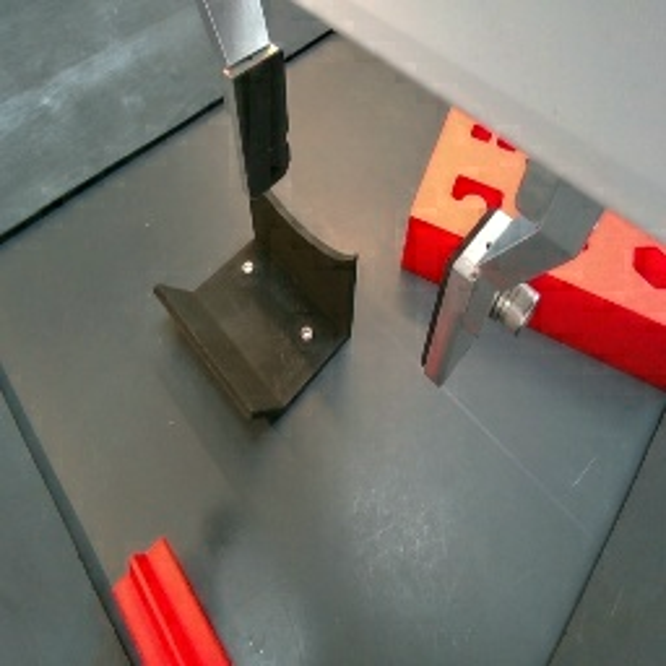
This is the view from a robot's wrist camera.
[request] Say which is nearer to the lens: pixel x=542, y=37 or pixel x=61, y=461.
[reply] pixel x=542, y=37
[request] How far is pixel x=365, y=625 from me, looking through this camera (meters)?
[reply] approximately 0.251 m
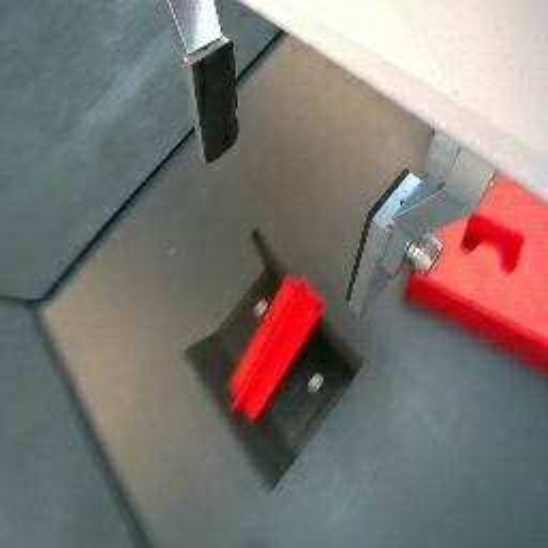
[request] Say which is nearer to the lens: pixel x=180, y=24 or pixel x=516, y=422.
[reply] pixel x=180, y=24
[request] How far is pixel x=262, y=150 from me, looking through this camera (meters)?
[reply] approximately 0.388 m
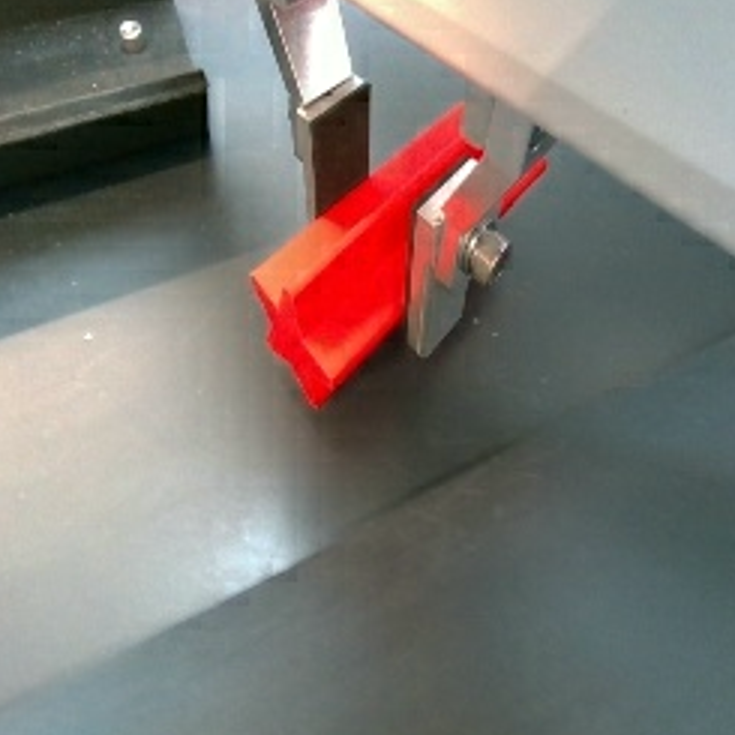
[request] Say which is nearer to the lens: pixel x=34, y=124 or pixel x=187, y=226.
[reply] pixel x=34, y=124
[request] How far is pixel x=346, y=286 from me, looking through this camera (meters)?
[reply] approximately 0.134 m
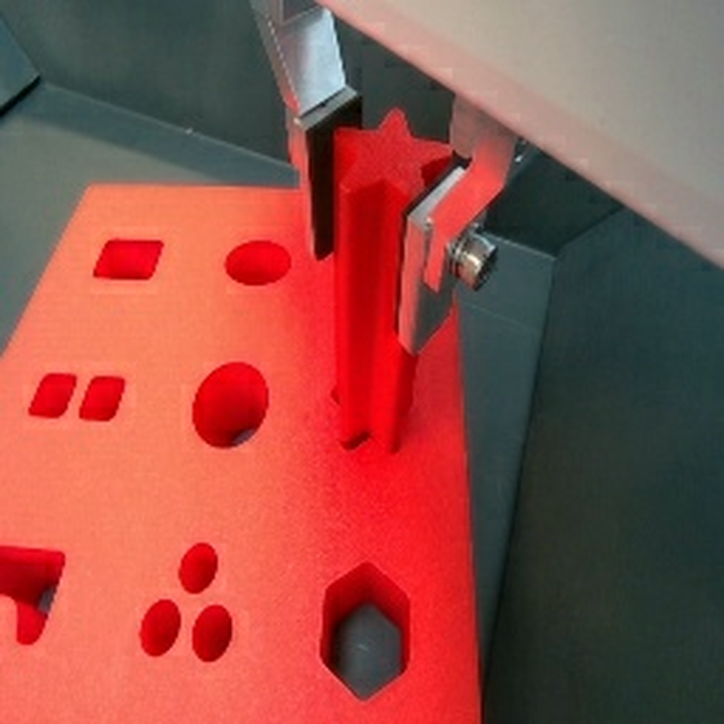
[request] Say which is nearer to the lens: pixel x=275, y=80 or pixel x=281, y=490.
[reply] pixel x=281, y=490
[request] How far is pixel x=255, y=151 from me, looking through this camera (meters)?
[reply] approximately 0.371 m
